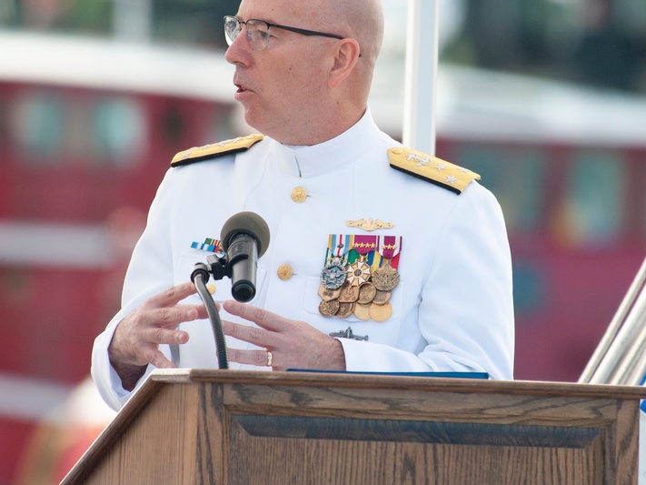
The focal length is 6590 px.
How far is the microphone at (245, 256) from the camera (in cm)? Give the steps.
Edges: (257, 213), (233, 297)
Physical size across the view ≈ 11.4 cm
Size in the image = √((257 − 233)² + (297 − 213)²) = 87 px
Distance = focal length × physical size ÷ size in the image = 6590 × 11.4 ÷ 87 = 863.5 cm
